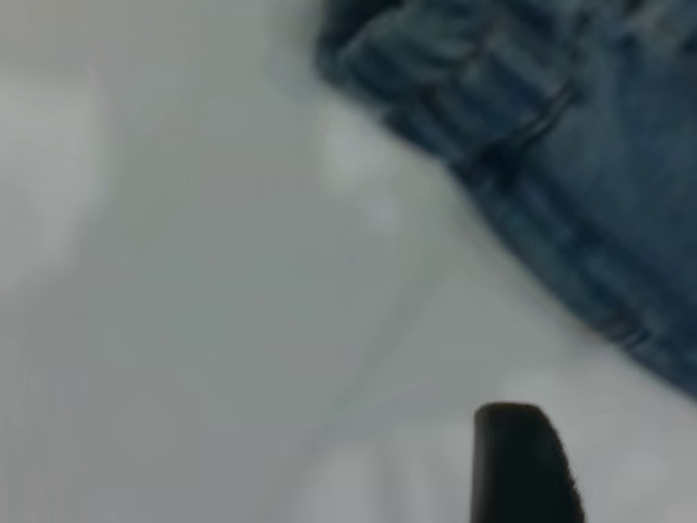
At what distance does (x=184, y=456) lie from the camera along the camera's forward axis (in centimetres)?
26.6

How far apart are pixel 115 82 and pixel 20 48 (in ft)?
0.07

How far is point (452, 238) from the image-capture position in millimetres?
271

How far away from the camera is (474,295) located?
274mm

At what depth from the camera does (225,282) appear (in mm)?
262

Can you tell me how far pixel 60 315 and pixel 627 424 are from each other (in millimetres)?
144

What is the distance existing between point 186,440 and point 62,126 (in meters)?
0.08

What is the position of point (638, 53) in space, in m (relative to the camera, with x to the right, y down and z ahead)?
(0.067, -0.048, 0.258)

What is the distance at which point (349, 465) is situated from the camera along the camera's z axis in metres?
0.28

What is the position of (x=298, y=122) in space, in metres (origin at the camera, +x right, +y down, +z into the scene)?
(-0.012, -0.033, 0.260)

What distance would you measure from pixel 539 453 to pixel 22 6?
17.8 centimetres

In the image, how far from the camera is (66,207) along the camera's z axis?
0.25 m

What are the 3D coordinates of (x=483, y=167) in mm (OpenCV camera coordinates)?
(32, -22, 261)

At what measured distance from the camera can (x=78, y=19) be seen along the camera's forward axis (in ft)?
0.81

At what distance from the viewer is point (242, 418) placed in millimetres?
268

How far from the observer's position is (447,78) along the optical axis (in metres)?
0.25

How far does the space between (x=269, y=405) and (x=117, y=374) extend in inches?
1.46

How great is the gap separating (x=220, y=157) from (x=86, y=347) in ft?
0.18
